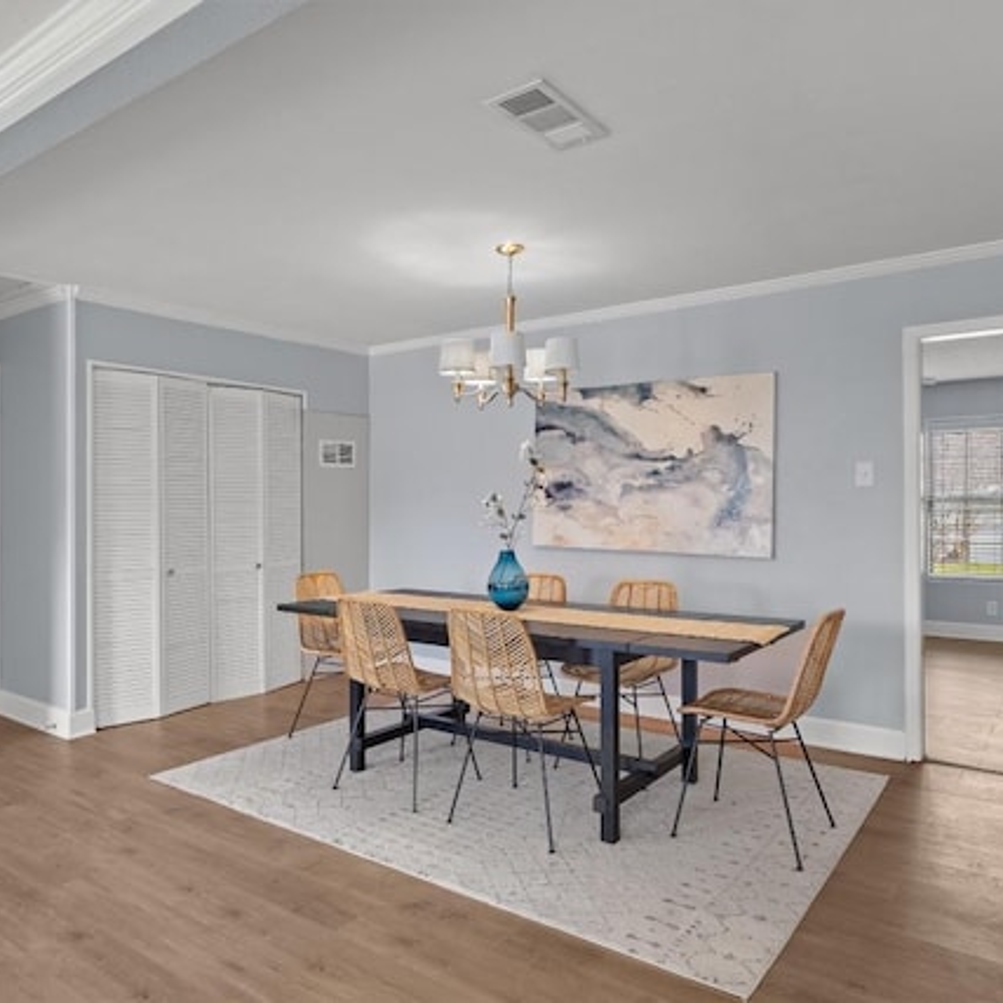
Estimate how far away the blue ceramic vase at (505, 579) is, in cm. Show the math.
Opposite edges: (508, 547), (508, 611)
True span ≈ 29.2 cm
Apparent span = 611 - 547 = 64 px
Focal length ≈ 850 px
Distance from the camera = focal length · true span / apparent span = 850 · 29.2 / 64 = 387.8 cm
